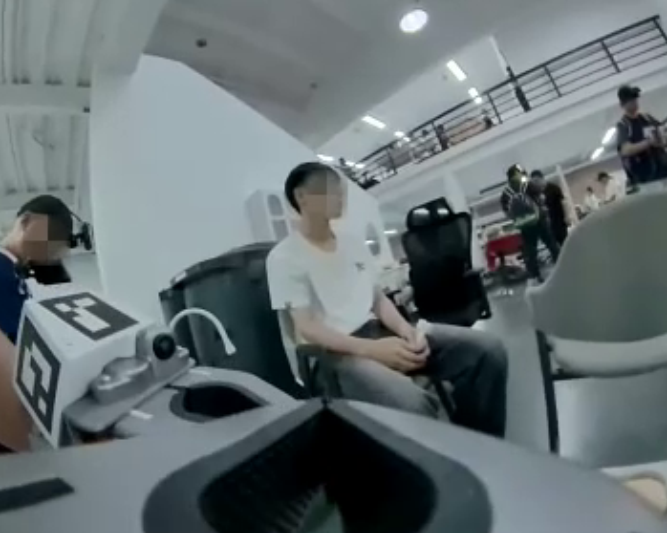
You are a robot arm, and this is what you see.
the surface at (x=494, y=29) distance to camera: 4.17 meters
the surface at (x=86, y=262) distance to camera: 3.36 meters
the surface at (x=509, y=67) distance to camera: 4.11 meters
the surface at (x=258, y=234) distance to camera: 2.77 meters
the surface at (x=239, y=245) distance to camera: 2.61 meters
the surface at (x=337, y=14) distance to camera: 4.01 meters
the surface at (x=257, y=335) distance to camera: 1.13 meters
true distance the surface at (x=337, y=14) to the surface at (x=509, y=67): 3.24 meters
